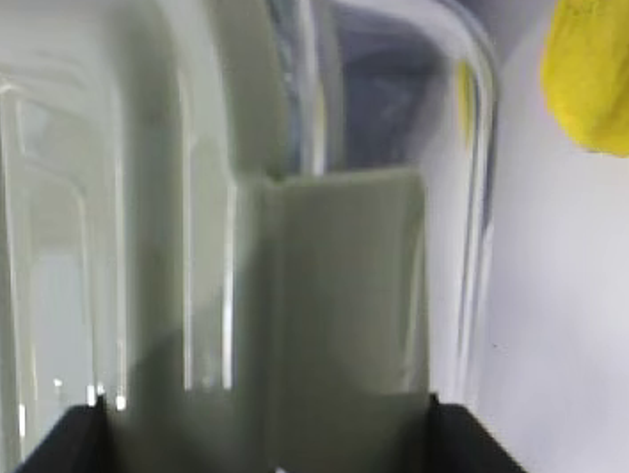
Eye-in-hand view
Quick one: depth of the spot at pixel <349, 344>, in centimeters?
About 9.5 centimeters.

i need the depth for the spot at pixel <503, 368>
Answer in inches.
I'd estimate 13.9 inches.

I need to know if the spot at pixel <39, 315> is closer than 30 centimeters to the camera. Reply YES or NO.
YES

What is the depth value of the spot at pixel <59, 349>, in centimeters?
About 13.1 centimeters.

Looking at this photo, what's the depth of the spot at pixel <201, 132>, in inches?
It's roughly 3.6 inches from the lens.

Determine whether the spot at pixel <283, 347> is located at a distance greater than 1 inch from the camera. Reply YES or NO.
YES

